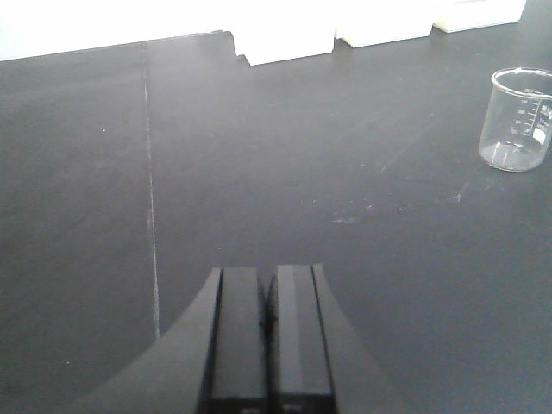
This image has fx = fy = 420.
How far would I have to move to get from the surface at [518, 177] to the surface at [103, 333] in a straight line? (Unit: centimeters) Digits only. 35.3
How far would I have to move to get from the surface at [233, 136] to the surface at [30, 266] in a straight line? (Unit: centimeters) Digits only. 23.1
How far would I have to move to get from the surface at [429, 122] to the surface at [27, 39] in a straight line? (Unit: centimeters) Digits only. 67.6
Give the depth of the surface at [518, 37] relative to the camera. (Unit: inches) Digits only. 25.3
